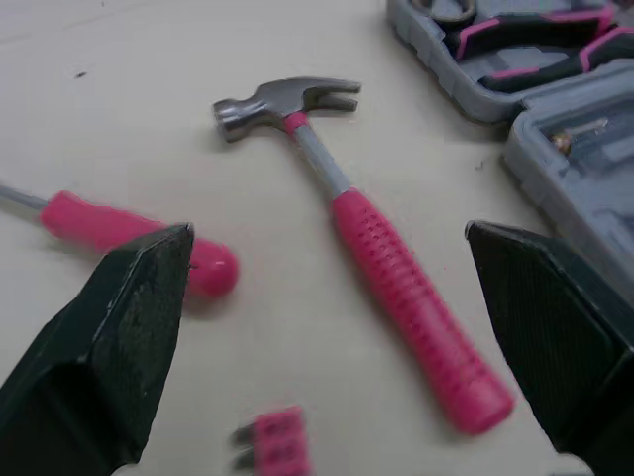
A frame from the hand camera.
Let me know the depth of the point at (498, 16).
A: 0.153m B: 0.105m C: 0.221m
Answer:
C
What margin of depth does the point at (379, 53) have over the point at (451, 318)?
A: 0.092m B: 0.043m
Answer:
A
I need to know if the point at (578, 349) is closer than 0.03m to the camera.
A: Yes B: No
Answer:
B
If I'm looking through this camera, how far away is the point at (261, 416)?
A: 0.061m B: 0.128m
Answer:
B
